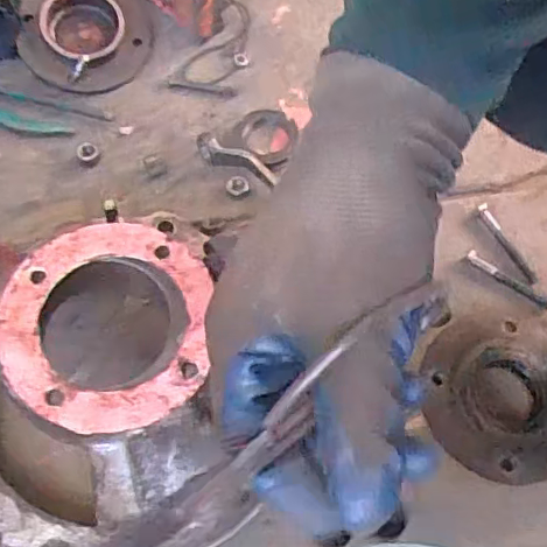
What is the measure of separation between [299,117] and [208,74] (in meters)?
0.128

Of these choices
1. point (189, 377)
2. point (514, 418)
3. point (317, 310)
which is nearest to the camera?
point (317, 310)

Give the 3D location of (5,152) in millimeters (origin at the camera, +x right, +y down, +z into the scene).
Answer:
(-304, -137, 728)

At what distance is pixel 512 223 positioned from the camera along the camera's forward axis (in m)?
0.700

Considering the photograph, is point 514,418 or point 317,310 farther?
point 514,418

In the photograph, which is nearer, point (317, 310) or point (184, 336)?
point (317, 310)

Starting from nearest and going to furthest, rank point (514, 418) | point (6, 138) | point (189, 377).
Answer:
1. point (189, 377)
2. point (514, 418)
3. point (6, 138)

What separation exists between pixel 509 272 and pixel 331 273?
499 mm

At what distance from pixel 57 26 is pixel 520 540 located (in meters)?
0.738

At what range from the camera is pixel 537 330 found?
2.095 ft

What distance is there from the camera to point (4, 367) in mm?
440

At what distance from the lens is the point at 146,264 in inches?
19.12

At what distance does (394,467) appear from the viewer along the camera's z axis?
0.663 ft

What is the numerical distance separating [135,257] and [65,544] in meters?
0.243

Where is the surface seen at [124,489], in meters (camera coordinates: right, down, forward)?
(-0.110, 0.160, 0.472)

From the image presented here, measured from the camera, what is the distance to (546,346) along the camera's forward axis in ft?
2.029

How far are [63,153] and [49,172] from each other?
2.6cm

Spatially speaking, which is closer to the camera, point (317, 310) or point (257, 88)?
point (317, 310)

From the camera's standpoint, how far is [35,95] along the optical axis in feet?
2.474

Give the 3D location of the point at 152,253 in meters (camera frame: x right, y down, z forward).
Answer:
(-0.091, -0.015, 0.486)

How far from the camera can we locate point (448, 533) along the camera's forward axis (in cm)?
54.9

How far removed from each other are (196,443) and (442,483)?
23.1 centimetres

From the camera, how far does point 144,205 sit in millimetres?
702
